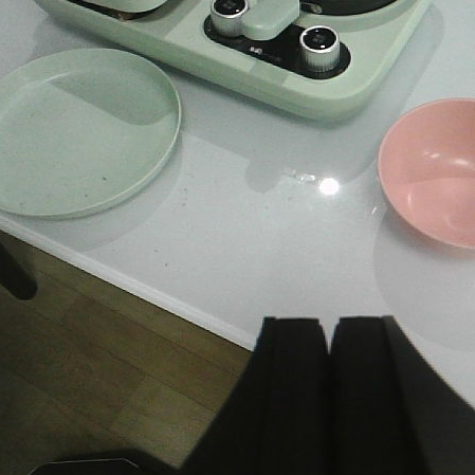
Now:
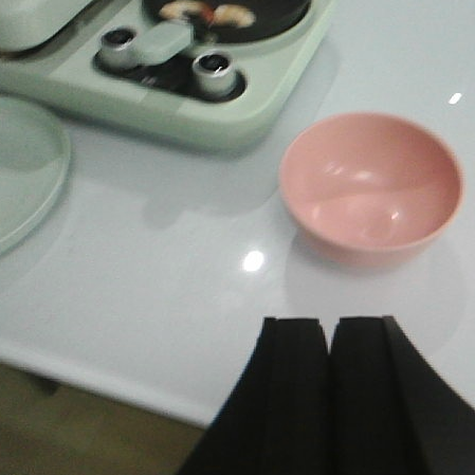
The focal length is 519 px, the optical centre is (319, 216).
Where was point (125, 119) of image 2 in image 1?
[235, 81]
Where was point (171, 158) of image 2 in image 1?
[274, 121]
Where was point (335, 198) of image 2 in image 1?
[429, 180]
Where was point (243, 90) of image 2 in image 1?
[347, 66]
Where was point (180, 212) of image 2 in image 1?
[278, 177]
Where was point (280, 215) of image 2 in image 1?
[372, 190]
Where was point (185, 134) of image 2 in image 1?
[290, 103]
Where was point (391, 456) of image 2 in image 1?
on the gripper
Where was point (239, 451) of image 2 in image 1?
on the gripper
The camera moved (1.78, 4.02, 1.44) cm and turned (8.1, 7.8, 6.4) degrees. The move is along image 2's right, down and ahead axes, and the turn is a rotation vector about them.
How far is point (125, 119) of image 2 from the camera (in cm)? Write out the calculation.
Match in image 1: (235, 81)
Lens distortion: small
Corrected for the turn = (235, 81) rotated by (-8.1, -7.8, -6.4) degrees = (153, 168)
Disparity in y = 168 − 119 = 49 px
Pixels from centre = 168 − 216 = -48 px
Depth = (focal length × move down − pixels from centre × move ahead) ÷ disparity = (519 × 4.02 − (-48) × 1.44) ÷ 49 = (2086.38 − (-69.12)) ÷ 49 = 2155.5 ÷ 49 = 44.0 cm
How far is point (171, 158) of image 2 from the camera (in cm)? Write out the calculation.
Match in image 1: (274, 121)
Lens distortion: small
Corrected for the turn = (274, 121) rotated by (-8.1, -7.8, -6.4) degrees = (196, 204)
Disparity in y = 204 − 158 = 46 px
Pixels from centre = 204 − 216 = -12 px
Depth = (focal length × move down − pixels from centre × move ahead) ÷ disparity = (519 × 4.02 − (-12) × 1.44) ÷ 46 = (2086.38 − (-17.28)) ÷ 46 = 2103.66 ÷ 46 = 45.7 cm
